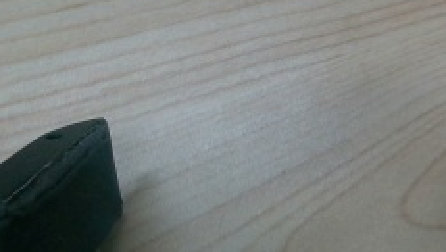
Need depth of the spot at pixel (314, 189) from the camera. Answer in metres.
0.10 metres
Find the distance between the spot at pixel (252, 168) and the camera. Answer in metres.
0.10 metres
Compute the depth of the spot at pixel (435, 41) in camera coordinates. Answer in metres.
0.11 metres
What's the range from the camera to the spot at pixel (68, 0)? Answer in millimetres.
133 millimetres
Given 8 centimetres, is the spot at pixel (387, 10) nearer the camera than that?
no
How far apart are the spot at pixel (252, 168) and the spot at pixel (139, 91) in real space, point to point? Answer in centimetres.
4 centimetres
